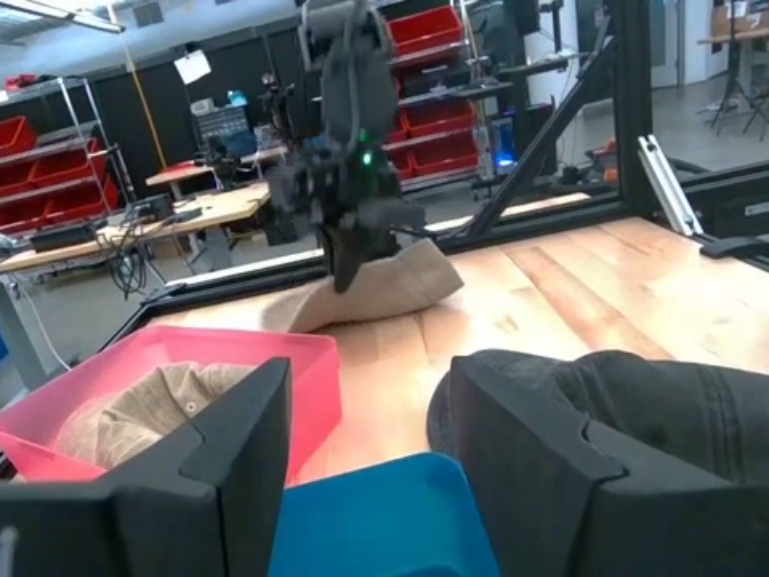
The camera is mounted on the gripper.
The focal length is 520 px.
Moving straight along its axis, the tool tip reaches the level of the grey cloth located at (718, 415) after 14.6 centimeters.
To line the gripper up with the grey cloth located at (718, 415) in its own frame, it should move 20.4 centimeters to the right and 10.4 centimeters down.
